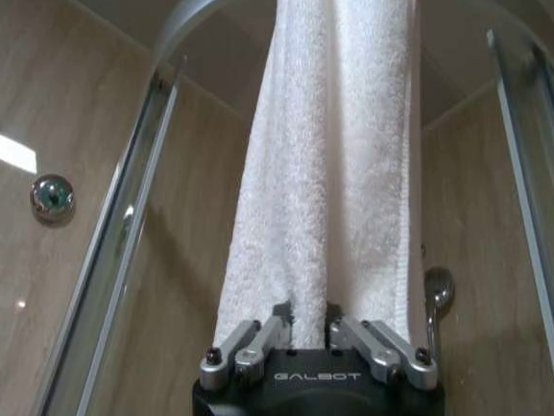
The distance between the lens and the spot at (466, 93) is 96.7 cm.
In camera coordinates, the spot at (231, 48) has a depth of 99.0 cm.
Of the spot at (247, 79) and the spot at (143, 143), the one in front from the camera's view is the spot at (143, 143).
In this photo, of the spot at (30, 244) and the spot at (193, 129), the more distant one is the spot at (193, 129).
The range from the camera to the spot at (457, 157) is 94.0 cm.
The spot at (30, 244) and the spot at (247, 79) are 68.3 cm apart.
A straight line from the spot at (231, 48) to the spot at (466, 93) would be 75.0 cm long.
